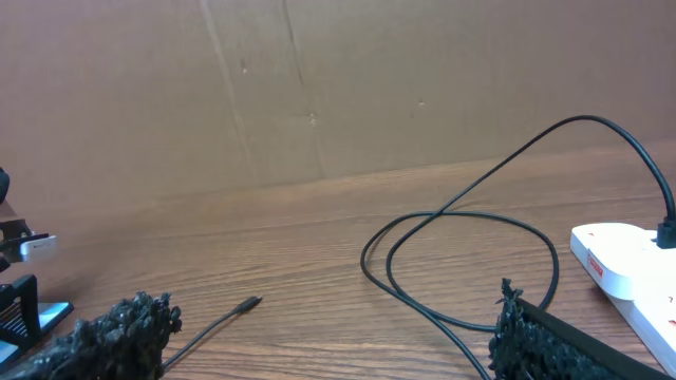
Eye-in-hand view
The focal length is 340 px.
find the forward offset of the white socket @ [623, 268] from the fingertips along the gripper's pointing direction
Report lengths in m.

0.144

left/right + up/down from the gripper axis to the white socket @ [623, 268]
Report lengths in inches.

8.8 to the right and 3.7 down

